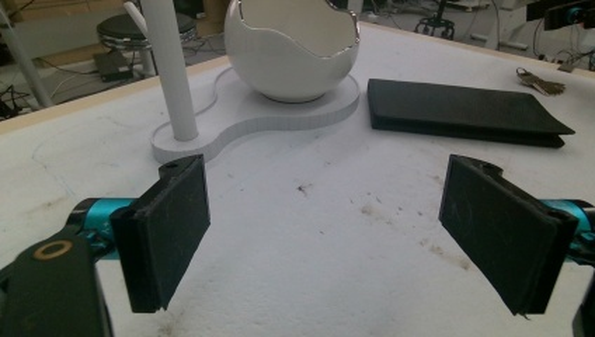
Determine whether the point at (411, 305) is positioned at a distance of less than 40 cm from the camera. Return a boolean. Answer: true
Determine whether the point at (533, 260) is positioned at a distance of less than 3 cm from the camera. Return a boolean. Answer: false
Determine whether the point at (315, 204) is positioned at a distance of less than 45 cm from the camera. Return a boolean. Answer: true
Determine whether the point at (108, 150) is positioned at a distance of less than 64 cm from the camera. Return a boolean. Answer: true
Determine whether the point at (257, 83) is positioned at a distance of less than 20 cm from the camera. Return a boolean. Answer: false
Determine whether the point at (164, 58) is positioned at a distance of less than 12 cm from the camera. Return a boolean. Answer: false
